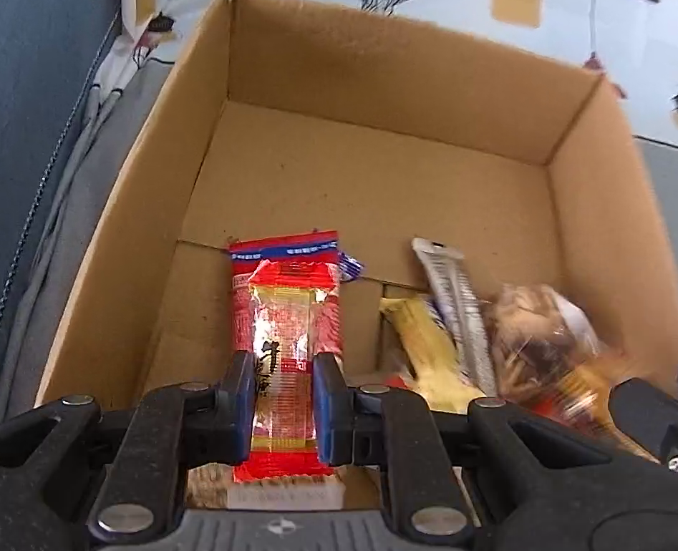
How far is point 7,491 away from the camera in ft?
0.19

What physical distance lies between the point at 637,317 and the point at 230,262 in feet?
0.80

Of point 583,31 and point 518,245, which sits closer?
point 518,245

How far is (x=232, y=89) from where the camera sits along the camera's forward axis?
1.239ft

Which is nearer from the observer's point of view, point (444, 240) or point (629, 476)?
point (629, 476)

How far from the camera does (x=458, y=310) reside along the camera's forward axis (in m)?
0.30

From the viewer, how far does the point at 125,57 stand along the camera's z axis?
1.436 ft

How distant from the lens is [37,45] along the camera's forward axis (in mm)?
296

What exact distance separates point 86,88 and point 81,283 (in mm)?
258

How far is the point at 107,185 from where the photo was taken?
0.37 metres

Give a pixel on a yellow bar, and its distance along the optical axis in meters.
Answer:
(419, 348), 0.268 meters

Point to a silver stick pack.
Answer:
[454,302]

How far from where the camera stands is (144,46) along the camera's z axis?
17.88 inches

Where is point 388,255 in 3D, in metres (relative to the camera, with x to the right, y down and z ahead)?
(0.032, -0.013, 0.347)

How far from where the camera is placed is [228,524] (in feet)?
0.20

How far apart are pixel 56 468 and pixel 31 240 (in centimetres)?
29.4

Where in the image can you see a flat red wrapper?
(283, 259)

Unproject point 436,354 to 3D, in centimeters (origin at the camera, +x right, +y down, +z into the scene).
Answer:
(4.8, 3.9, 25.8)

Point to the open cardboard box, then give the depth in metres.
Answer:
[616,216], 0.303 metres

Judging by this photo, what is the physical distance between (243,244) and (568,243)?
0.744ft

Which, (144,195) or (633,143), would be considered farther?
(633,143)
